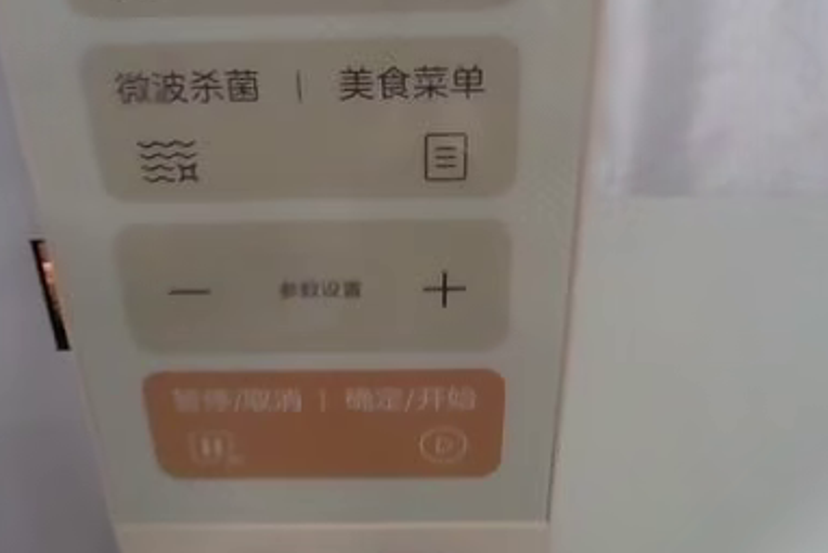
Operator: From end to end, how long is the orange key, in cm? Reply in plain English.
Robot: Around 5.9 centimeters, longest side.
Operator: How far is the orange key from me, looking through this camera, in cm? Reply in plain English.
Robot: That's 14.2 centimeters.
